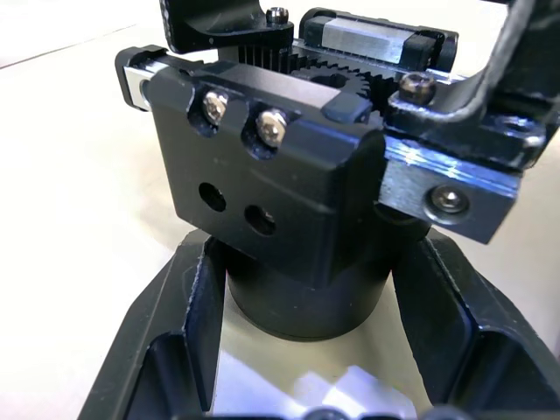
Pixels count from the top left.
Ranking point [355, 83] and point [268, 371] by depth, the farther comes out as point [268, 371].
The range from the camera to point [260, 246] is 5.6 cm.
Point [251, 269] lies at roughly 7.0 cm from the camera.
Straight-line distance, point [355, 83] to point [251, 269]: 4.1 cm.
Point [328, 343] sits 8.8 cm from the camera.
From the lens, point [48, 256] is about 10.2 cm away.
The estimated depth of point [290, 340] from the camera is 8.7 cm.
